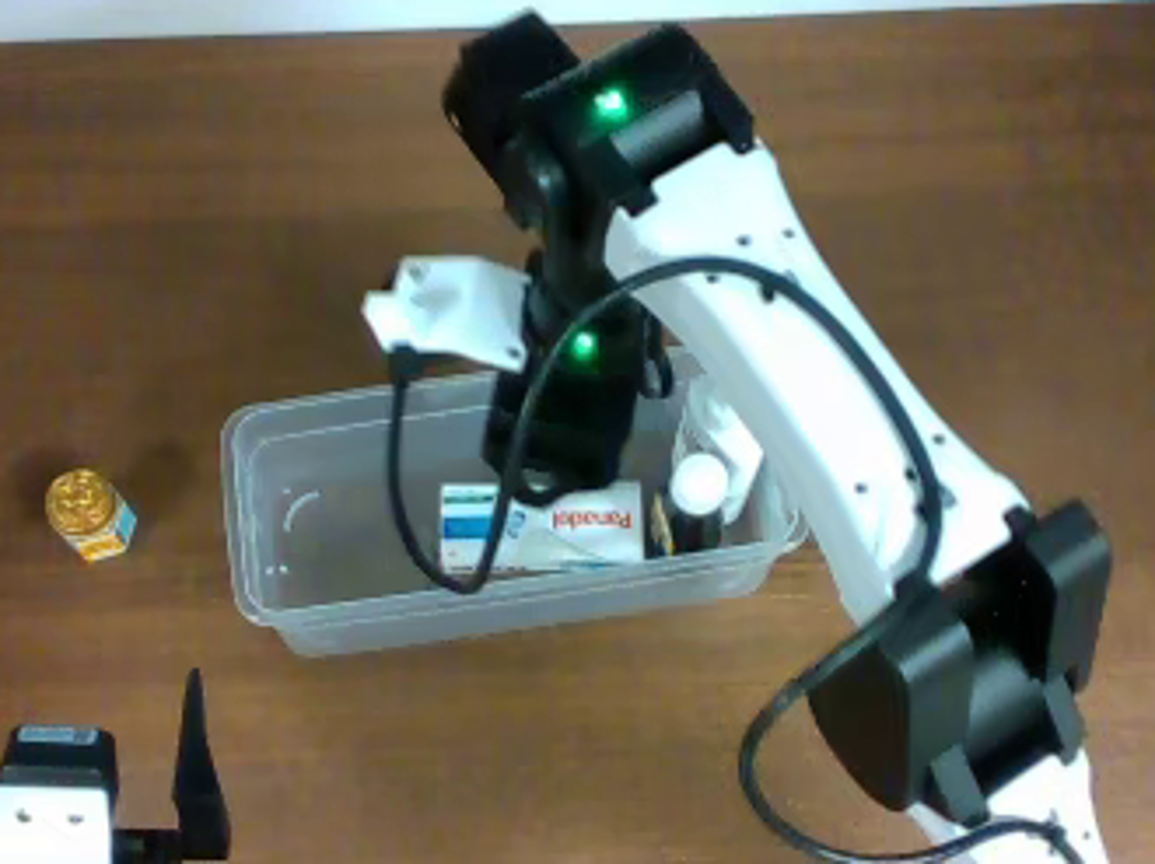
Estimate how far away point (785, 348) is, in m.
0.567
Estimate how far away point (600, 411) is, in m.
0.737
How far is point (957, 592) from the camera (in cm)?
62.2
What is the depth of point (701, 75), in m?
0.593
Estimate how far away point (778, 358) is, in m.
0.566
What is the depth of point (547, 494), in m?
0.798
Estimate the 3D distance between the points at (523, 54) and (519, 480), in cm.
21.4
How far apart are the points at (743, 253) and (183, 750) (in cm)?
34.5
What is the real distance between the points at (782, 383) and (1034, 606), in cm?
13.8
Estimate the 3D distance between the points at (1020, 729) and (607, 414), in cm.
23.7
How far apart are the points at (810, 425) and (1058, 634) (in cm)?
11.7
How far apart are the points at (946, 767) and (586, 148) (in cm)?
26.4
